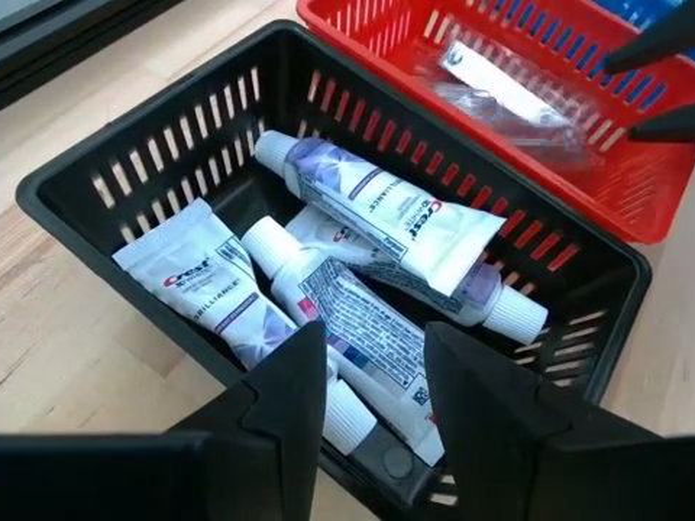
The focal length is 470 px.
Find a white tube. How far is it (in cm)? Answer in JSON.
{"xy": [429, 232], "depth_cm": 15.6}
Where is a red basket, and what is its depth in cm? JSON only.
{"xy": [394, 34], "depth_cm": 23.9}
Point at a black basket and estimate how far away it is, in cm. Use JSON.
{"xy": [168, 157], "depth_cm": 15.5}
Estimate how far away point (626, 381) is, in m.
0.19
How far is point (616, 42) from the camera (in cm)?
20.9
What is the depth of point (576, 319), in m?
0.16
